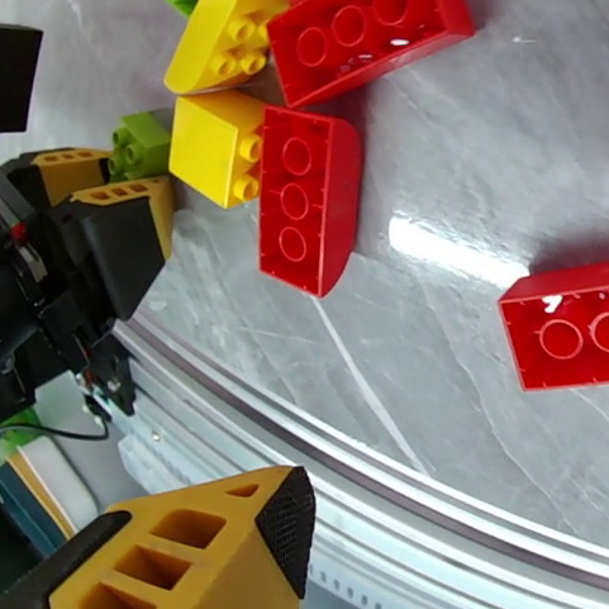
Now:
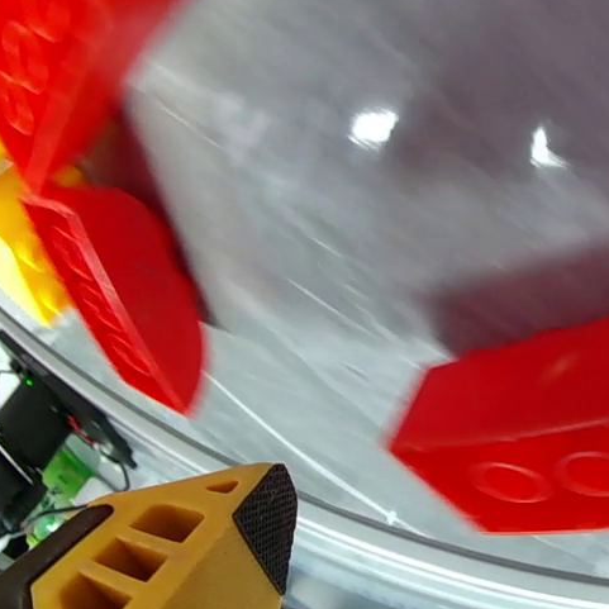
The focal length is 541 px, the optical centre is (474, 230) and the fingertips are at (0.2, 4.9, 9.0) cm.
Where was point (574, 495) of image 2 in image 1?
[596, 351]
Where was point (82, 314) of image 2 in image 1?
[262, 207]
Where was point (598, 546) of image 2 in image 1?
[570, 484]
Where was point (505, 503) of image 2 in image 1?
[551, 358]
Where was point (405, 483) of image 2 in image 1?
[444, 406]
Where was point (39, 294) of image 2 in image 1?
[236, 183]
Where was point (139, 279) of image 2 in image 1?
[339, 186]
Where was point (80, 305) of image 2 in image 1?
[264, 200]
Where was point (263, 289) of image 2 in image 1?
[415, 220]
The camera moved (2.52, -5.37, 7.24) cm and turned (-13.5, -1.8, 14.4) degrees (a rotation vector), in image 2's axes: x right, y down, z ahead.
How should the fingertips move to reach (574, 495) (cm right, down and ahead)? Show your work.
Same point in image 1: (596, 351)
Lens distortion: too large to triangulate
Estimated depth ≈ 7.6 cm
Right of the camera ≈ 1.6 cm
Down from the camera ≈ 4.2 cm
Offset = (right, down, depth) − fingertips = (1.6, 4.2, 7.6) − (0.2, 4.9, 9.0) = (1.4, -0.7, -1.4) cm
Would the fingertips close on that exact spot? maybe
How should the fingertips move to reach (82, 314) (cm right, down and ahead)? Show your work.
Same point in image 1: (262, 207)
Lens distortion: too large to triangulate
Estimated depth ≈ 10.7 cm
Right of the camera ≈ -10.1 cm
Down from the camera ≈ 2.2 cm
Offset = (right, down, depth) − fingertips = (-10.1, 2.2, 10.7) − (0.2, 4.9, 9.0) = (-10.3, -2.7, 1.7) cm
Would the fingertips close on that exact spot? no
